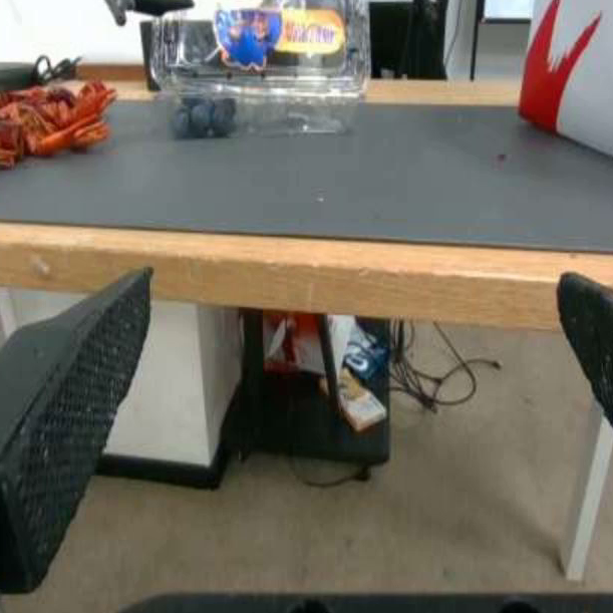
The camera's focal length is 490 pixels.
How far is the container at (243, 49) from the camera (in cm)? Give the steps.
Real size ≈ 21.0 cm
Edges: (149, 49), (369, 49)
Size in pixels = 369 − 149 = 220 px
Depth = focal length × real size ÷ size in pixels = 490 × 21.0 ÷ 220 = 46.8 cm
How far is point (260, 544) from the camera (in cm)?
109.5
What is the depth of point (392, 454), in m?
1.29
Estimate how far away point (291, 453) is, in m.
1.23
